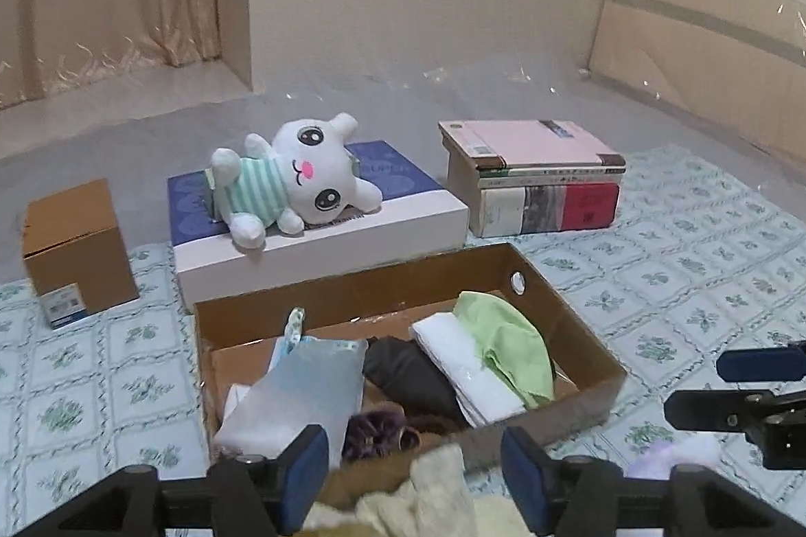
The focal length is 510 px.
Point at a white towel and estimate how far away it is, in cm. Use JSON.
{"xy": [485, 399], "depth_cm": 40.3}
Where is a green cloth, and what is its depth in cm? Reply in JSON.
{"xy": [508, 343], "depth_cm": 45.7}
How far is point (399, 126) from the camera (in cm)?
101.4
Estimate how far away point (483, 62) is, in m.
1.509
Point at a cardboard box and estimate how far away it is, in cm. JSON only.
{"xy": [73, 250], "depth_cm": 46.9}
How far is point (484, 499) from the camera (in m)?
0.342
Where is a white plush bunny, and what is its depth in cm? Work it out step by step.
Location: (294, 182)
Opposite edges: (214, 203), (352, 159)
Apparent span = sqrt((352 - 214)^2 + (203 - 159)^2) = 145 px
True span: about 16.2 cm
Distance = focal length * true span / apparent span = 510 * 16.2 / 145 = 57.0 cm
